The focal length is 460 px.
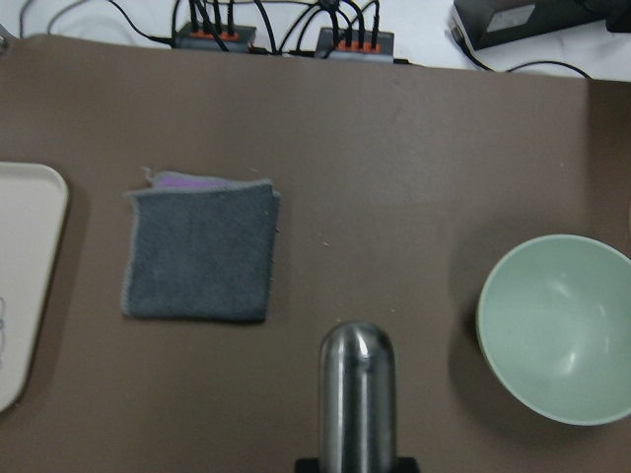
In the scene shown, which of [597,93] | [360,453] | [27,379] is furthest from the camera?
[597,93]

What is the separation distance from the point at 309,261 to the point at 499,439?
20.6 centimetres

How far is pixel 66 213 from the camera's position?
1.368 ft

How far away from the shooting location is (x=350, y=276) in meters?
0.393

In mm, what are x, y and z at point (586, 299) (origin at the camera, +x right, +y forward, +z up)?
(217, 366, -52)

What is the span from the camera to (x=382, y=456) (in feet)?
0.346

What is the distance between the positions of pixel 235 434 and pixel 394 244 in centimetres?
20.4

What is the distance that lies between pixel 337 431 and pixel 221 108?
384 mm

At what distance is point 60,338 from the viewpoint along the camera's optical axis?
38.7 centimetres

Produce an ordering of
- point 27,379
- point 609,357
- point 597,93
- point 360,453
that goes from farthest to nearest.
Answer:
point 597,93, point 27,379, point 609,357, point 360,453

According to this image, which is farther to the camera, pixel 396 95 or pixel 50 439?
pixel 396 95

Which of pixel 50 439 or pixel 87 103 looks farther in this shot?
pixel 87 103

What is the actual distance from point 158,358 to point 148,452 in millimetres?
73

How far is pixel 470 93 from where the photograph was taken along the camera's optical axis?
43.8 centimetres

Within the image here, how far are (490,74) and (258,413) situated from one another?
14.84 inches

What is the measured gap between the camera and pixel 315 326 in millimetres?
382

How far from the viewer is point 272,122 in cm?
43.6

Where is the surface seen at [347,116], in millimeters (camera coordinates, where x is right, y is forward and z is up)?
(29, 435, 113)

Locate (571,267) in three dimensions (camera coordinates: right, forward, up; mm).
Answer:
(202, 361, -26)

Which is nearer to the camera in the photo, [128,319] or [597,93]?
[128,319]

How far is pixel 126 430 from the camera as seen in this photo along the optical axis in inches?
14.40

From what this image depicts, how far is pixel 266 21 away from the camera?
1.742ft

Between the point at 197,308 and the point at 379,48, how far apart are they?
0.360 meters
